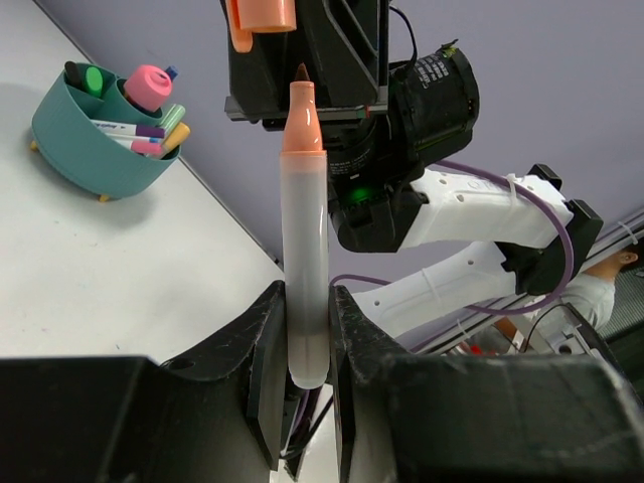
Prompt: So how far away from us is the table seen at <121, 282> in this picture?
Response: 436 mm.

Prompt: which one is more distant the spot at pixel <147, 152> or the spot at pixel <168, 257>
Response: The spot at pixel <168, 257>.

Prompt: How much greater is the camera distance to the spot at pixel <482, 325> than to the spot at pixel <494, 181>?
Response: 379 mm.

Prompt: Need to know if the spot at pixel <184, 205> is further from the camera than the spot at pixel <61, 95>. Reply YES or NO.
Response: YES.

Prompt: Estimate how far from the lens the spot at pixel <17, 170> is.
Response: 415 mm.

